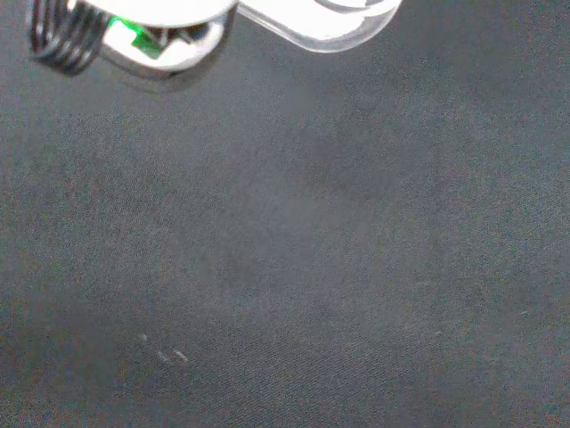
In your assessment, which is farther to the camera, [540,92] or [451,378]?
[540,92]

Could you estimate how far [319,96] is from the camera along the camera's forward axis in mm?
269

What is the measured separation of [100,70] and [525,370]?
221 millimetres

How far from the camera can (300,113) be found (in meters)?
0.261

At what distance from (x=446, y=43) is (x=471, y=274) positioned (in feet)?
0.476

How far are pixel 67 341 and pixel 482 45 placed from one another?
0.886ft

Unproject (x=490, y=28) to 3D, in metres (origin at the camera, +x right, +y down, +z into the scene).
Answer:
(0.121, -0.111, 0.329)

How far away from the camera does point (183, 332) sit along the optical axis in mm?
196

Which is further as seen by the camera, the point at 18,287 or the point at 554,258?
the point at 554,258

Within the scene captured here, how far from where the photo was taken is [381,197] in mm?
247

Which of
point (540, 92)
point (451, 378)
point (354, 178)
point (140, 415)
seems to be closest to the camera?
point (140, 415)

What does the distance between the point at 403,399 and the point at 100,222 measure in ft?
0.434

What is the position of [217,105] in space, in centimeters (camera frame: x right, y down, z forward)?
(-3.2, -5.1, 25.2)

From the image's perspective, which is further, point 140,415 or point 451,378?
point 451,378

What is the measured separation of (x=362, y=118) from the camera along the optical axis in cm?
26.9

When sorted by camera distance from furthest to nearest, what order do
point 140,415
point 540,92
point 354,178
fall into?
point 540,92 > point 354,178 > point 140,415

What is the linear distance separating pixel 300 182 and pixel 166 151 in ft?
0.196

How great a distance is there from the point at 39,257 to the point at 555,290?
21.4 centimetres

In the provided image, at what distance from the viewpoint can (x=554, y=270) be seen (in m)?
0.249

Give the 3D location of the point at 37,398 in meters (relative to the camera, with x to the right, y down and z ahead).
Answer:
(-0.080, 0.059, 0.175)

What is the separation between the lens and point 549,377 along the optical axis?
0.725 feet

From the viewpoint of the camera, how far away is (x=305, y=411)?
0.631ft

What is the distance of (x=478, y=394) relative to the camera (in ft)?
0.691
